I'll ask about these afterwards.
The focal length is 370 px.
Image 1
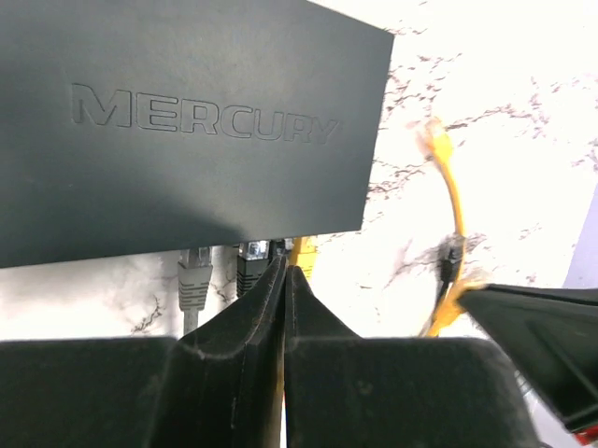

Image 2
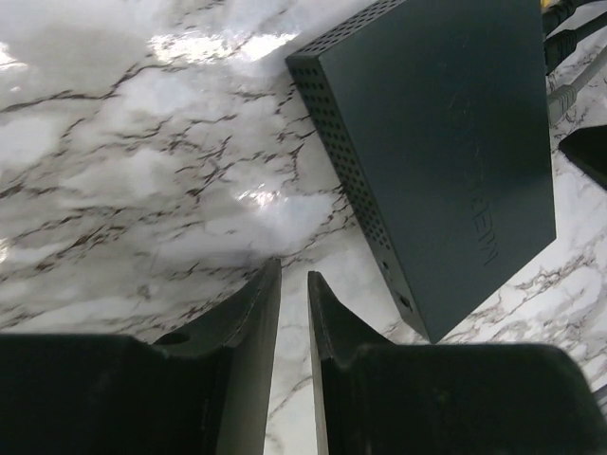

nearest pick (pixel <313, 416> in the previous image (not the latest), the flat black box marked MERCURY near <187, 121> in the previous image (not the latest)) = pixel <313, 416> in the previous image (not the latest)
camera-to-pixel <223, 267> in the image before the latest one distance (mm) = 184
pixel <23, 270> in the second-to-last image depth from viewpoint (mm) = 133
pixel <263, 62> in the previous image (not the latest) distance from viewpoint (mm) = 138
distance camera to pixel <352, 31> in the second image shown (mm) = 117
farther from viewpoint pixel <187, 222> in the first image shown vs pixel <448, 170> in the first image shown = pixel <448, 170> in the first image shown
